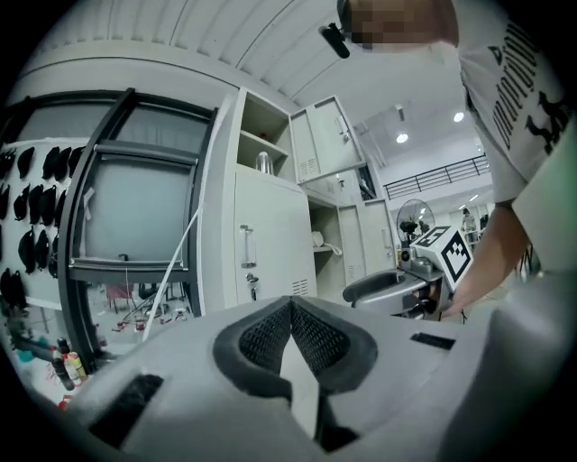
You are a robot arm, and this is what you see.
[request] Which has the larger depth value, the spot at column 250, row 201 or the spot at column 392, row 205?
(1) the spot at column 250, row 201 (2) the spot at column 392, row 205
[reply] (2)
[request] How much extra depth does the spot at column 389, row 252 have over the spot at column 291, row 281?
(1) 162mm (2) 74mm
[reply] (1)
[request] How far from the lockers near column 261, row 235 is the spot at column 250, row 201?
(1) 96mm (2) 44mm (3) 20mm
[reply] (1)
